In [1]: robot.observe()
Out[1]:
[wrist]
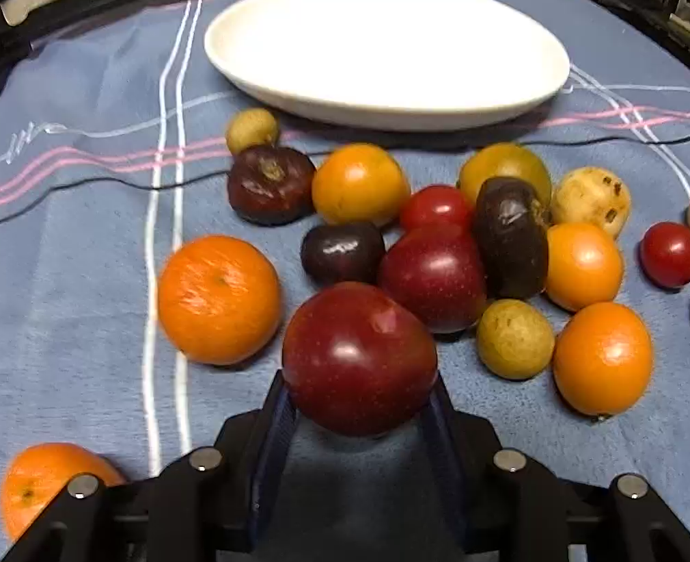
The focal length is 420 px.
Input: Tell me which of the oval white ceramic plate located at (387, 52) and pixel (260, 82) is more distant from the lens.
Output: The oval white ceramic plate located at (387, 52)
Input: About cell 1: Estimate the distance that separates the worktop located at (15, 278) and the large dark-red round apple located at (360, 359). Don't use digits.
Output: Seven inches
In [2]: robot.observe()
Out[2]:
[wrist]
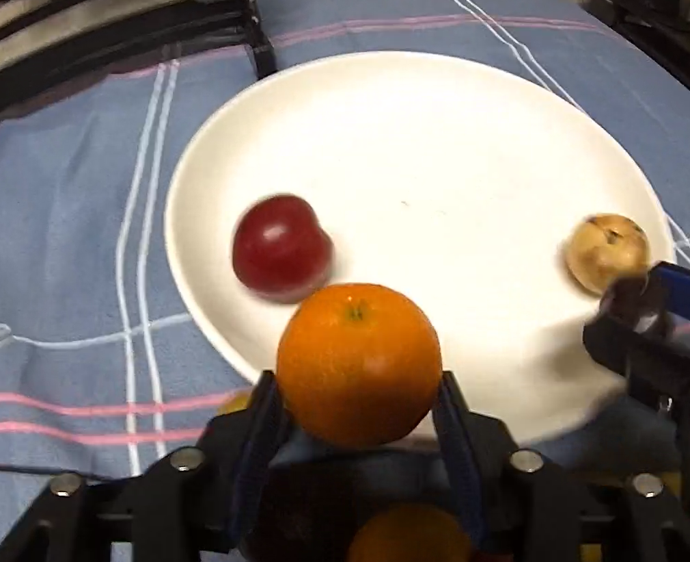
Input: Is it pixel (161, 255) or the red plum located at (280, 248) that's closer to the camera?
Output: The red plum located at (280, 248)
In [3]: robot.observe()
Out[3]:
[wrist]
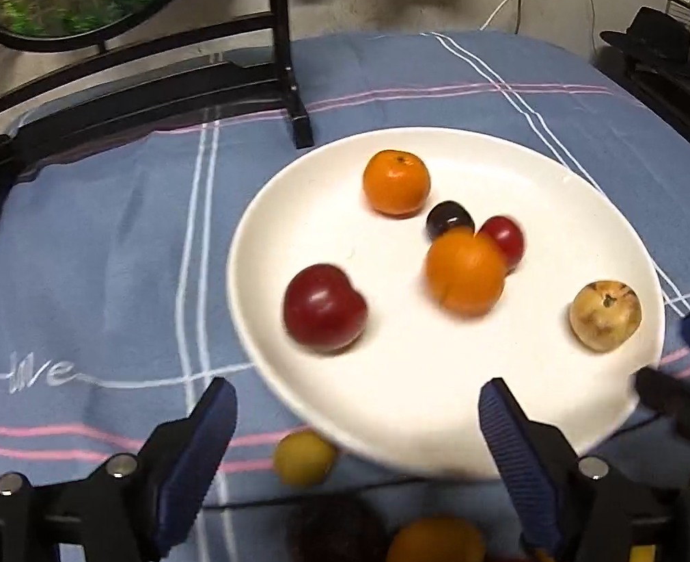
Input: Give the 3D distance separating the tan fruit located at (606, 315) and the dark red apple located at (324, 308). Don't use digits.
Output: Six inches
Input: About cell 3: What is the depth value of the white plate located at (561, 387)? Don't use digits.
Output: Eight inches
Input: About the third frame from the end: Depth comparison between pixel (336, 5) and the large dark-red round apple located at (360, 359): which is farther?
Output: Pixel (336, 5)
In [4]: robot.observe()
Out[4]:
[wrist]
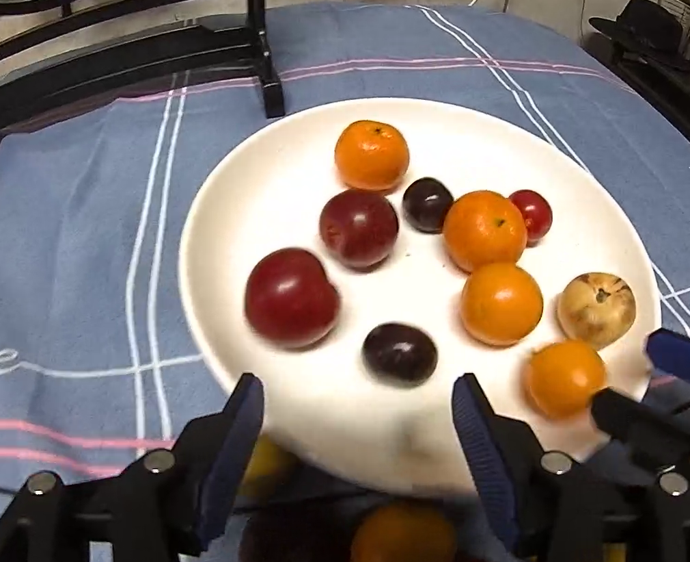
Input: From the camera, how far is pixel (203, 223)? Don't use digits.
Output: Eight inches
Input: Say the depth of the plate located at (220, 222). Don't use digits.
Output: Eight inches
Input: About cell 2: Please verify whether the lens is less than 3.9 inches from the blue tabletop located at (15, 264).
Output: No
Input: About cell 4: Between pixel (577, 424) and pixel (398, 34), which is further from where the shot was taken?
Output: Pixel (398, 34)
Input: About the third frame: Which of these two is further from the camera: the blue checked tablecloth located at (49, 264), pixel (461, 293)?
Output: The blue checked tablecloth located at (49, 264)
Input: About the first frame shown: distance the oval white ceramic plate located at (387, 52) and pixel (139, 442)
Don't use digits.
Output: Eleven inches
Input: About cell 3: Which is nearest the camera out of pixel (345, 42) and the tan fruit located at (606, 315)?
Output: The tan fruit located at (606, 315)
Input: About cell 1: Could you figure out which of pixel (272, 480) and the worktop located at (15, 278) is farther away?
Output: The worktop located at (15, 278)
